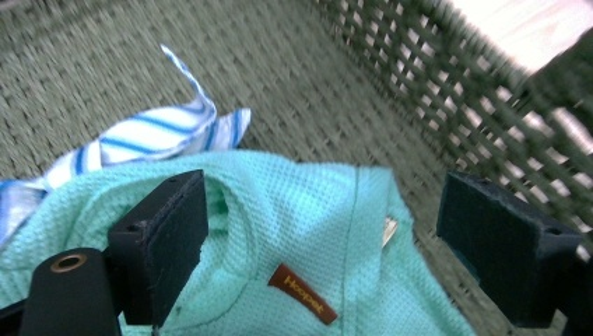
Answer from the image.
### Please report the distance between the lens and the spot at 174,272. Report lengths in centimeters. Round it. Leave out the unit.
7

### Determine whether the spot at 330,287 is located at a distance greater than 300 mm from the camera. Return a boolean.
False

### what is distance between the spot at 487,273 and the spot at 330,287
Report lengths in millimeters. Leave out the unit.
64

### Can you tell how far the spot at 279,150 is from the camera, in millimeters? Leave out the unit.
167

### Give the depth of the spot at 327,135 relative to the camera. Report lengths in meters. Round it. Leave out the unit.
0.17

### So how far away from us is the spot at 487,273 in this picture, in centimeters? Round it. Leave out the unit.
8

